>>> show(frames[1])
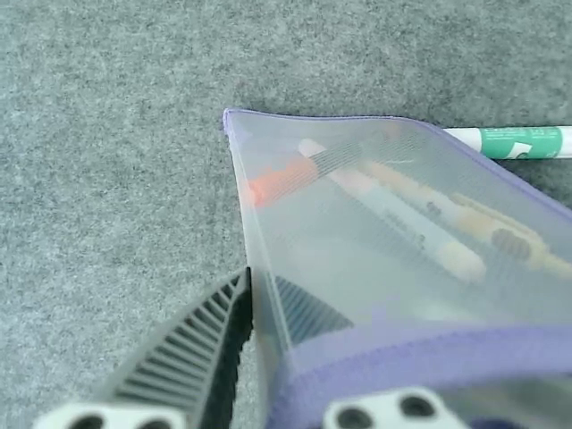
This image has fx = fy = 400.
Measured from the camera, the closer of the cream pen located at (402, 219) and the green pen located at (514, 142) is the cream pen.
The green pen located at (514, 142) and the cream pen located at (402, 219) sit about 10.6 centimetres from each other.
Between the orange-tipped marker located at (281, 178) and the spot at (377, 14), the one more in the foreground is the orange-tipped marker located at (281, 178).
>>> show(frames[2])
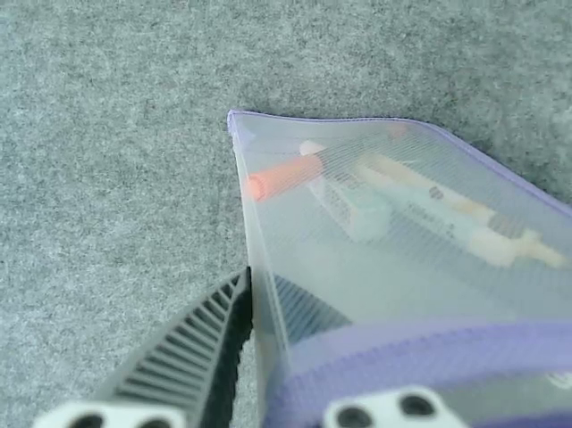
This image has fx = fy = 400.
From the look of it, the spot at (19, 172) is 27.8 centimetres from the camera.
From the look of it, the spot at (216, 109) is 27.3 centimetres from the camera.
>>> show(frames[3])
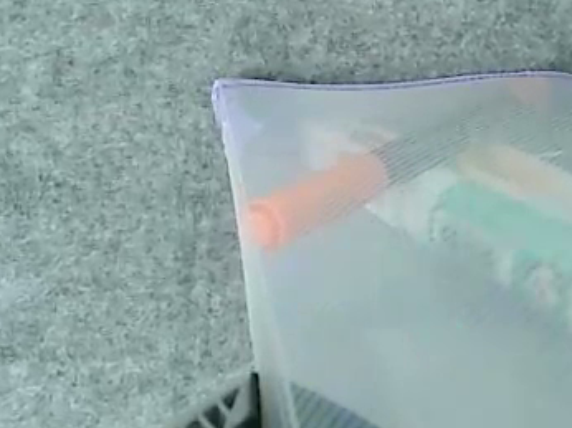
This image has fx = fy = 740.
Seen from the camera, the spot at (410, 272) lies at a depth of 19.6 centimetres.
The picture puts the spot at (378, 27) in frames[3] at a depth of 27.1 centimetres.
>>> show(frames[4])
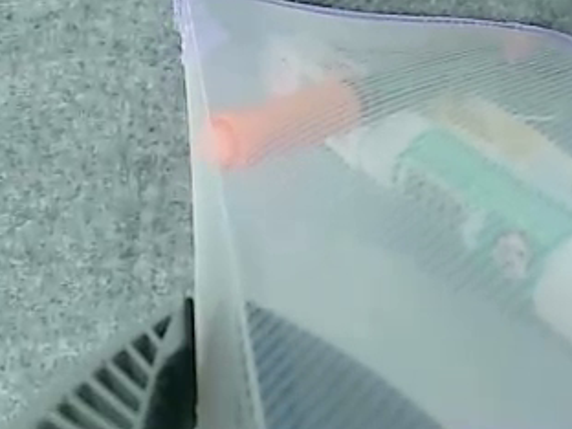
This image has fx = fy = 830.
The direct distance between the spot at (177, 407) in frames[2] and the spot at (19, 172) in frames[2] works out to 26.4 centimetres.
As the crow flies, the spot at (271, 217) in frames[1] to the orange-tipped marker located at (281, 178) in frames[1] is 3.0 centimetres.
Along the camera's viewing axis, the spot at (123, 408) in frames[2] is 7.4 centimetres out.
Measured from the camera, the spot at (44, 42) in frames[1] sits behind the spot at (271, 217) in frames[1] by 9.6 centimetres.
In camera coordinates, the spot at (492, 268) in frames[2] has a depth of 19.4 centimetres.
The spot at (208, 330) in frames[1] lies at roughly 10.3 centimetres from the camera.
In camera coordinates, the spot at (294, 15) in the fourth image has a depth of 26.7 centimetres.
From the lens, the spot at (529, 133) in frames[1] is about 24.6 centimetres away.
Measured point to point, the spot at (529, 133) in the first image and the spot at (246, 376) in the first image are 23.0 centimetres apart.
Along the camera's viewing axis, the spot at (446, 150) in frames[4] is 22.8 centimetres out.
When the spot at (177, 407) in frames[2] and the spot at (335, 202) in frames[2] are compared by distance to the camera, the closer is the spot at (177, 407) in frames[2].
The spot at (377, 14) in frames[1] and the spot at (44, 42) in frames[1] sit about 23.2 centimetres from each other.
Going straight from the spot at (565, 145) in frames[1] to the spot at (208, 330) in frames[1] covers 24.7 centimetres.
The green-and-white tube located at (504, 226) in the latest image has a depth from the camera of 21.9 centimetres.
